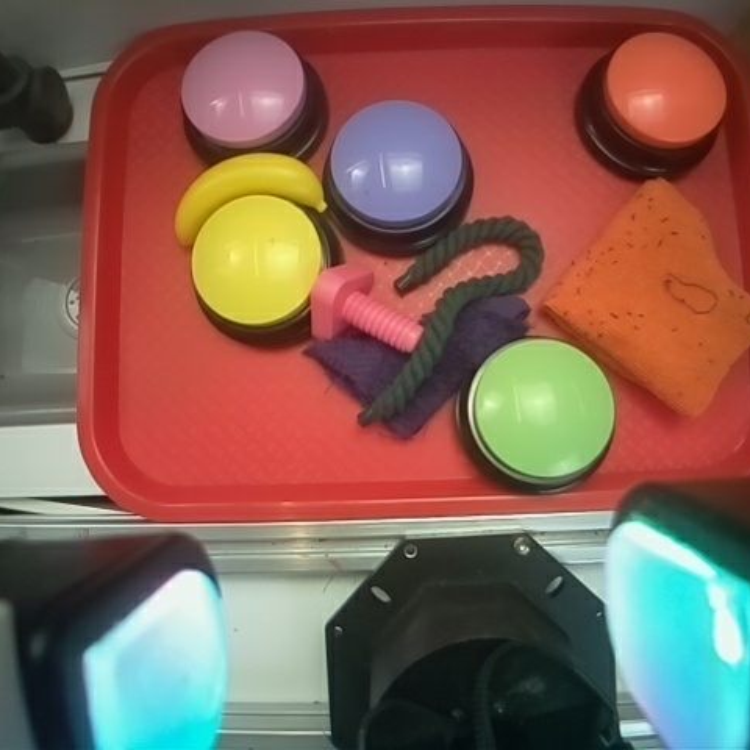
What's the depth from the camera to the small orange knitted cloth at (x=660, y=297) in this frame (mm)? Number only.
281

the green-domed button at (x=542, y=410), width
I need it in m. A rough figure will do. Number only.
0.08

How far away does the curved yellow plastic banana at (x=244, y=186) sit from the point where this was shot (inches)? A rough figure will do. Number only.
11

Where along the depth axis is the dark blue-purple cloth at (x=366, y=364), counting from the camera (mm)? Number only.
295

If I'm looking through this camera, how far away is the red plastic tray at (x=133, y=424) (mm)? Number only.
306

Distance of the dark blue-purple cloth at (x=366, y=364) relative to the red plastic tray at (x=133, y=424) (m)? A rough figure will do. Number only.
0.15

